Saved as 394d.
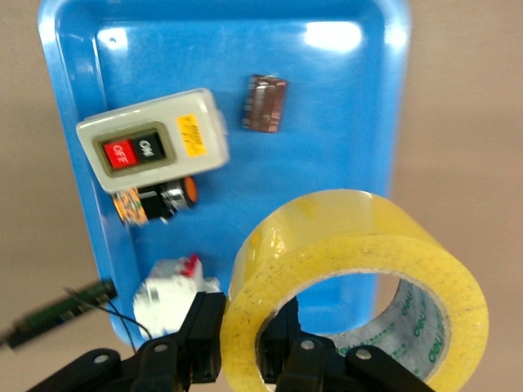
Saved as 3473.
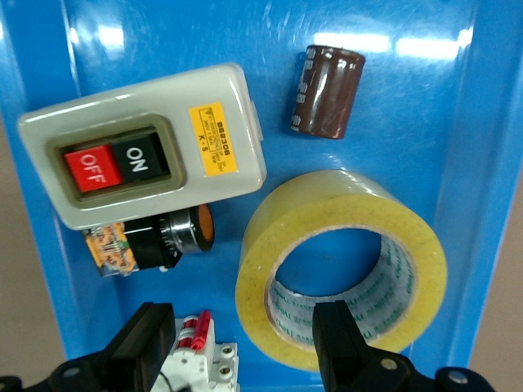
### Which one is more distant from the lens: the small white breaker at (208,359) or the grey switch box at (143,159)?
I think the small white breaker.

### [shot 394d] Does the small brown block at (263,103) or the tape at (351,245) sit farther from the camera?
Farther: the small brown block

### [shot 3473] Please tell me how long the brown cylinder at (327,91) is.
Around 42 mm long.

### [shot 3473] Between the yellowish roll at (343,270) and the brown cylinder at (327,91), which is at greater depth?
That's the yellowish roll.

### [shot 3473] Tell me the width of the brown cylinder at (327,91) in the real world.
I'd say 28 mm.

